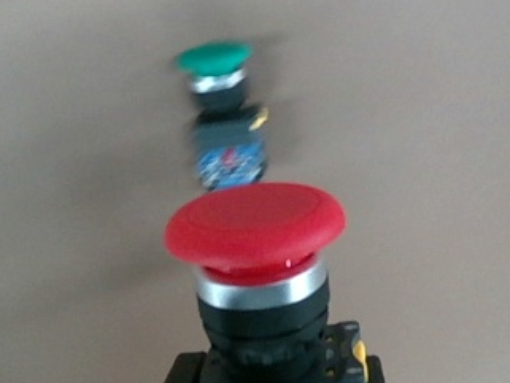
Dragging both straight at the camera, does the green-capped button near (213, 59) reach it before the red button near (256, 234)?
no

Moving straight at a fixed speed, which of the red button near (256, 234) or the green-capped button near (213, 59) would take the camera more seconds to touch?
the green-capped button

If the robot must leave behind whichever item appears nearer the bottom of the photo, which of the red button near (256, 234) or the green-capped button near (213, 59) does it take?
the green-capped button

